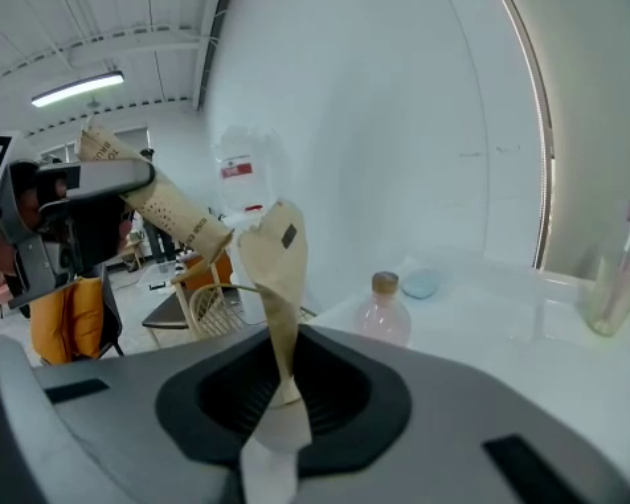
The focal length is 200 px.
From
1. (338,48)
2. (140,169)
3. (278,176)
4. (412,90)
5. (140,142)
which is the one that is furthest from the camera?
(140,142)

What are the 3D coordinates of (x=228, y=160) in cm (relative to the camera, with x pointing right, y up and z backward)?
(-46.7, 49.4, -94.9)

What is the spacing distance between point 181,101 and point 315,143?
4.287m

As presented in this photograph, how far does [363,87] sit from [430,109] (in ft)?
0.681

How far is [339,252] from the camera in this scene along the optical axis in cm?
73.6

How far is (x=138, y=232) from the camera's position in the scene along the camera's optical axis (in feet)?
10.075

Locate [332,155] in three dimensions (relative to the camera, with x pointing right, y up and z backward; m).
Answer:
(0.065, 0.317, -0.616)

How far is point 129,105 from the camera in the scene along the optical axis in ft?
7.015

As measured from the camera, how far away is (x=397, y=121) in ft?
1.308

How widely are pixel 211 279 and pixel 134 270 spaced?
2.706 metres

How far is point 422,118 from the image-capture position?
1.149 feet

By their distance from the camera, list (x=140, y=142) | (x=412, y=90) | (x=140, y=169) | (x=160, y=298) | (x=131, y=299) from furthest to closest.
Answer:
(x=140, y=142) → (x=131, y=299) → (x=160, y=298) → (x=412, y=90) → (x=140, y=169)

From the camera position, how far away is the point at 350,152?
553 millimetres

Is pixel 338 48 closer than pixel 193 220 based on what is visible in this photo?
No

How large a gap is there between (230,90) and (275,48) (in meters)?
1.010

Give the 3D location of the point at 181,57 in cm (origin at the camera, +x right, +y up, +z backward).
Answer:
(-175.6, 263.9, -159.1)

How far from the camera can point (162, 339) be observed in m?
1.562

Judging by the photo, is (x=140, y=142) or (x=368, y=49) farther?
(x=140, y=142)

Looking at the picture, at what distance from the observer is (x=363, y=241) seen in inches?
24.44

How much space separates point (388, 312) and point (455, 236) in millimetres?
264

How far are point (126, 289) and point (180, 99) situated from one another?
12.265 feet

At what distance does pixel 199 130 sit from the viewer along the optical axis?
10.447ft

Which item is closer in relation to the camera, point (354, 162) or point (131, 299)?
point (354, 162)
